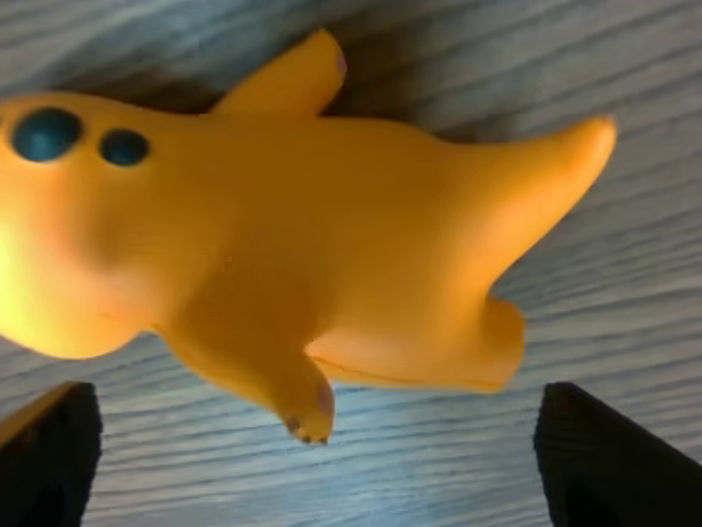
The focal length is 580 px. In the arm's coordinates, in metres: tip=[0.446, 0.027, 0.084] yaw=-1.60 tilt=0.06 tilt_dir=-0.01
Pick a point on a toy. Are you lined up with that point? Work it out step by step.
Toy: at (296, 239)
Spot straight below the gripper: (307, 408)
Offset right in the picture: about -0.003 m
Offset up in the picture: about 0.019 m
Picture right, in the arm's axes = (cos(yaw), sin(yaw)) = (cos(-1.60), sin(-1.60)) = (-0.029, -1.000)
Picture up, in the arm's axes = (-sin(yaw), cos(yaw)) = (1.000, -0.029)
Move = offset right * picture right + offset up * picture up = -0.003 * (-0.029, -1.000) + 0.019 * (1.000, -0.029) = (0.019, 0.002) m
Target = tip + move = (0.446, 0.027) + (0.019, 0.002) = (0.465, 0.029) m
Length of the move = sqrt(0.019^2 + 0.002^2) = 0.019 m
Lined up (within 0.02 m)? 0.019 < 0.02, so yes
